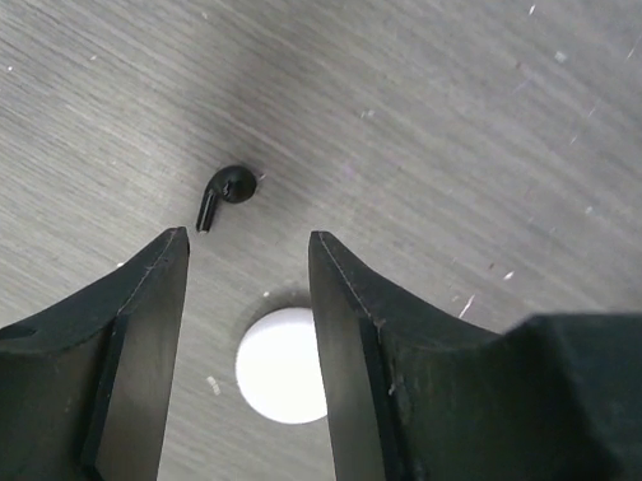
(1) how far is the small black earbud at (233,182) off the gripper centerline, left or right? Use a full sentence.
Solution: The left-right offset of the small black earbud at (233,182) with respect to the end effector is 0.2 inches to the left.
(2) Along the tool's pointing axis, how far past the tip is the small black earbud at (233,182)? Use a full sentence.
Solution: The approach depth from the fingertips to the small black earbud at (233,182) is about 1.7 inches.
